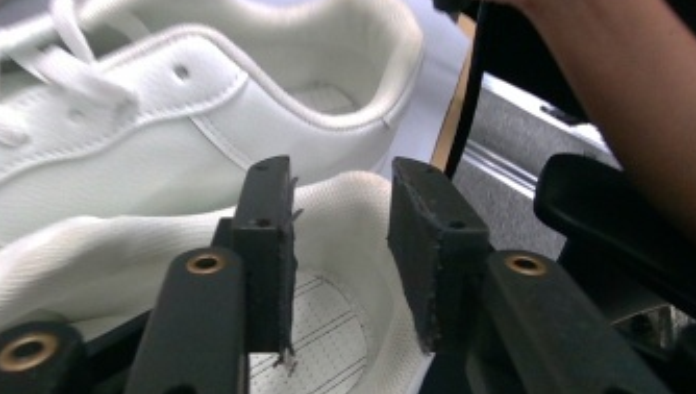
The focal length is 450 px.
Pixel (686, 380) and pixel (157, 101) differ in depth, and the closer of them is pixel (686, 380).
From pixel (601, 328) to pixel (174, 197) it is 12.7 cm.
The range from the camera to pixel (438, 61) is 37.2 cm.
The distance from the camera to pixel (161, 3) is 16.3 cm.
Comparing pixel (601, 328) with pixel (34, 238), the nearer to the camera is pixel (601, 328).
The distance between the lens and pixel (174, 197) is 14.8 cm.
The vector from pixel (438, 61) to pixel (34, 238) has a length of 33.2 cm.
